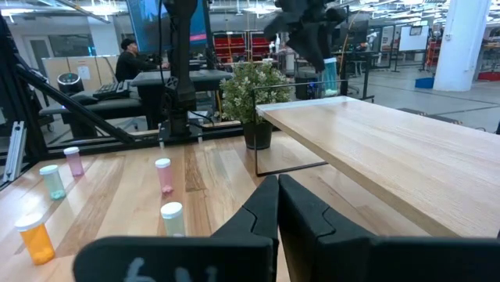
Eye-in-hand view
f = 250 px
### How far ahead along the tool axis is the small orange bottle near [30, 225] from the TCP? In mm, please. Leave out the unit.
163

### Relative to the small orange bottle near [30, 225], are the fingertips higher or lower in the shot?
higher

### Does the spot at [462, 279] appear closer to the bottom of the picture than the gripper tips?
yes

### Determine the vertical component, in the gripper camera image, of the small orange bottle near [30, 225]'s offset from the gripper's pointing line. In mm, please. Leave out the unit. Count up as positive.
-150

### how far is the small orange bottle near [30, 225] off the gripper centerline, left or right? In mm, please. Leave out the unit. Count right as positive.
-293

